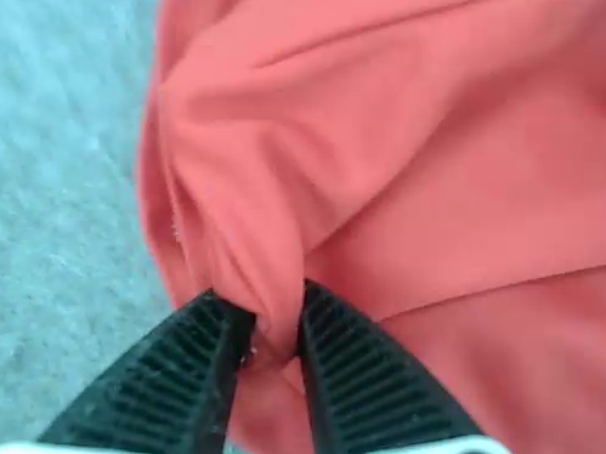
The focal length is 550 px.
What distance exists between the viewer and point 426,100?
151mm

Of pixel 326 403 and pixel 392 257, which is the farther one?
pixel 392 257

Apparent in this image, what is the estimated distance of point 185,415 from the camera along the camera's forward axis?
89mm

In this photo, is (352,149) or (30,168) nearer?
(352,149)

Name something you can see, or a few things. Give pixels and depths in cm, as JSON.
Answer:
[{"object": "red shirt", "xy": [434, 147], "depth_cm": 16.1}]

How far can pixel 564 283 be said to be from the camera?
0.168 metres

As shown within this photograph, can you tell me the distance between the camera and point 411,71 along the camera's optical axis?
15.0 cm

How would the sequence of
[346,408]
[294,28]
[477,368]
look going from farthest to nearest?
[477,368] > [294,28] > [346,408]

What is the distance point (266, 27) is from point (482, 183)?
0.077 meters

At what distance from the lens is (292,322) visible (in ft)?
0.416

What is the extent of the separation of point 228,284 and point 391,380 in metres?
0.046

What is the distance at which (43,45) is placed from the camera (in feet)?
0.524

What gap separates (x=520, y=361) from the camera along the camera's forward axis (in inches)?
6.55

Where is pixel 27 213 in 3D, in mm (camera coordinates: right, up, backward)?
(-87, 4, -175)

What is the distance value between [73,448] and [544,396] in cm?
13.9

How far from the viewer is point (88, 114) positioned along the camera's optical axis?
166mm

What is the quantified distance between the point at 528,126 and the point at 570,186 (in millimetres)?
22

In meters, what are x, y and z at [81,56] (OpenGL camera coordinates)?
(-0.064, 0.050, -0.161)
